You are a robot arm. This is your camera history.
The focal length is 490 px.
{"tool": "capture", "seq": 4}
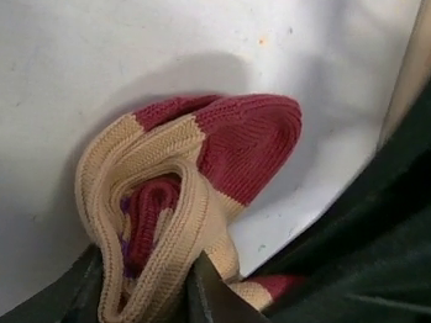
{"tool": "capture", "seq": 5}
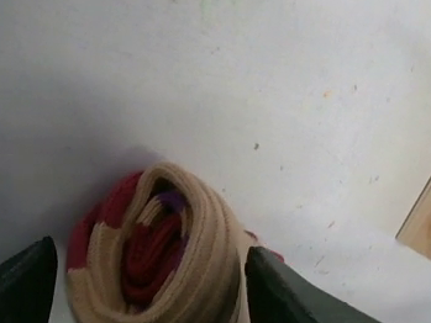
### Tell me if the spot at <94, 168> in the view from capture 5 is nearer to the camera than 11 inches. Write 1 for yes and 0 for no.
1

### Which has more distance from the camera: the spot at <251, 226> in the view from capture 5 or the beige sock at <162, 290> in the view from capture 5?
Probably the spot at <251, 226> in the view from capture 5.

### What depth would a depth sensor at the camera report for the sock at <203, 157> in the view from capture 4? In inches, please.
Depth: 6.3 inches.

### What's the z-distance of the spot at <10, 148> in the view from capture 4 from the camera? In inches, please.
5.0 inches.

